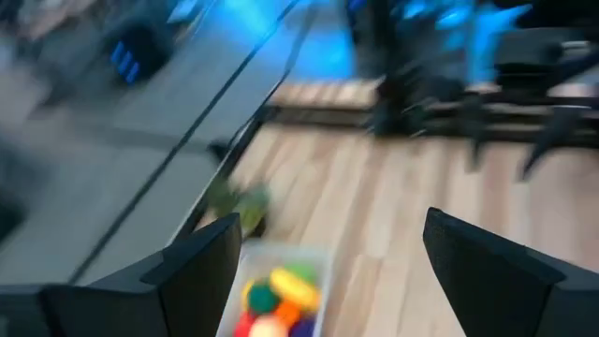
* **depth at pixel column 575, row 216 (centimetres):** 48
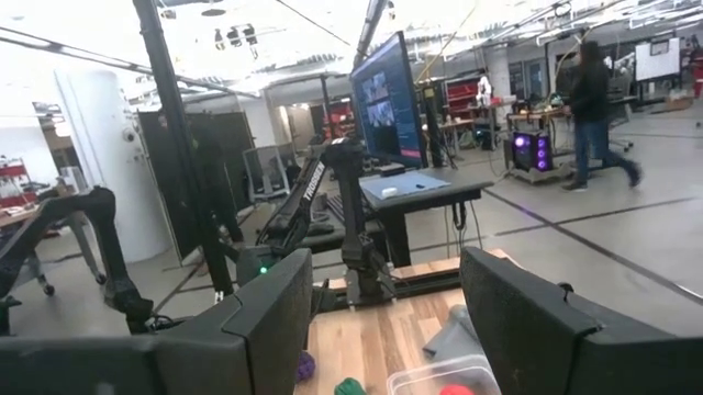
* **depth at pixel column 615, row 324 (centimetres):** 6
